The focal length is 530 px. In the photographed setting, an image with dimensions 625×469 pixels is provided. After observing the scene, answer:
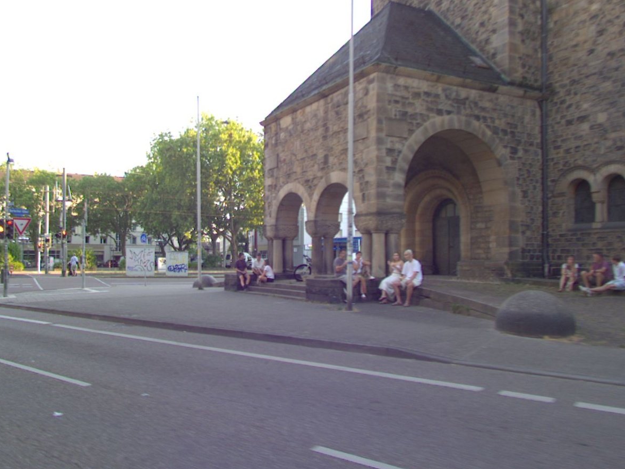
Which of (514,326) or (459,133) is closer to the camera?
(514,326)

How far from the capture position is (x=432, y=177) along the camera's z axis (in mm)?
21513

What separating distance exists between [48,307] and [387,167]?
35.5 feet

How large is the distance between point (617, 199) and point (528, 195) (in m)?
2.39

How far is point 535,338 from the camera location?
976cm

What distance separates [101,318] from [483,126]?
13.1 metres

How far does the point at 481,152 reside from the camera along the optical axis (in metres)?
18.6

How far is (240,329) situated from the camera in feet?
34.7

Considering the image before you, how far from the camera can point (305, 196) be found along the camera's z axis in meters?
18.9

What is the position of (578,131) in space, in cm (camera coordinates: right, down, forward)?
(836, -319, 1866)

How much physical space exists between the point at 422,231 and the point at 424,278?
8.32 metres

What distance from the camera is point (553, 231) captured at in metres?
19.3

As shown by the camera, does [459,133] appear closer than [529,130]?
Yes

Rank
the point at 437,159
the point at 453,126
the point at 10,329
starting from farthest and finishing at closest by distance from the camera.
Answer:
the point at 437,159, the point at 453,126, the point at 10,329

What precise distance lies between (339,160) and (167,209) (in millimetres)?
53899

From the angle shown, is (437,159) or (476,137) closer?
(476,137)

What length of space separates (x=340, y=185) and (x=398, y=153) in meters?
2.42

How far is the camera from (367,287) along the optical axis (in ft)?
49.7

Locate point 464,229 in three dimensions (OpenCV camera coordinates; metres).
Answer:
(5.33, -0.15, 20.14)

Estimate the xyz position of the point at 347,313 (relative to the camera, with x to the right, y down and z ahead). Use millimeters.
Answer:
(794, 1846, 12991)

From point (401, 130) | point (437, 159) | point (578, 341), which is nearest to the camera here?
point (578, 341)

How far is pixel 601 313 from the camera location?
488 inches

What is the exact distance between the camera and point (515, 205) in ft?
61.4
